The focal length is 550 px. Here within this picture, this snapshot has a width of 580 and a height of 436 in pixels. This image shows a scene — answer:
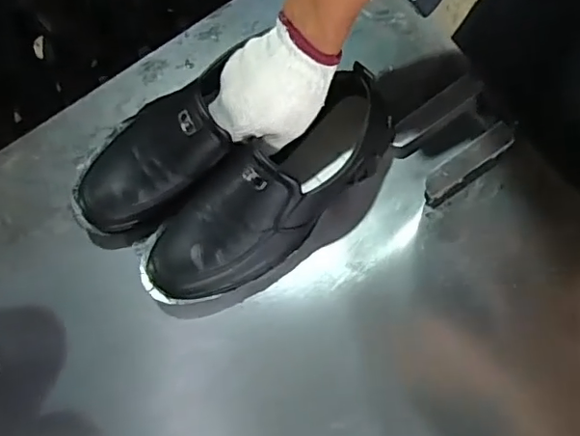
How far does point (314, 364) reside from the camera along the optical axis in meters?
0.56

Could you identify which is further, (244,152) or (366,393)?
(366,393)

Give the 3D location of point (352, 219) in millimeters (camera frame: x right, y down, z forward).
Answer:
(65, 1, 571)

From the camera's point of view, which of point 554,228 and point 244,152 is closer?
point 244,152

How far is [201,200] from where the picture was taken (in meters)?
0.53

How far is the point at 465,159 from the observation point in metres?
0.56

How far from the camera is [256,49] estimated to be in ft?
1.61

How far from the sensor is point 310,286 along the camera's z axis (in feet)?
1.85

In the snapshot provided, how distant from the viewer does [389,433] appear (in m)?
0.55

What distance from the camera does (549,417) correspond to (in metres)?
0.54

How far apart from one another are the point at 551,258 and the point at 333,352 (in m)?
0.25

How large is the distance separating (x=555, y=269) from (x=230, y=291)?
1.094 ft

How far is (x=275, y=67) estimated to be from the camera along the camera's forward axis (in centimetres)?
46.8

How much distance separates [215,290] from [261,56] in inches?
8.76

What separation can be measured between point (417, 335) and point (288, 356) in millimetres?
134

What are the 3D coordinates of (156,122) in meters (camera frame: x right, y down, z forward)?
(-0.131, -0.094, 0.537)

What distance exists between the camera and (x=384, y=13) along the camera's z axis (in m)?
0.62

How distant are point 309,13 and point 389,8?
0.757ft

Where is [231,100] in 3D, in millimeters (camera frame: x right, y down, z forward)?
(-52, -104, 485)

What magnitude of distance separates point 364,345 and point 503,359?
13.9cm

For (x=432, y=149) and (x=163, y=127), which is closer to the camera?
(x=163, y=127)
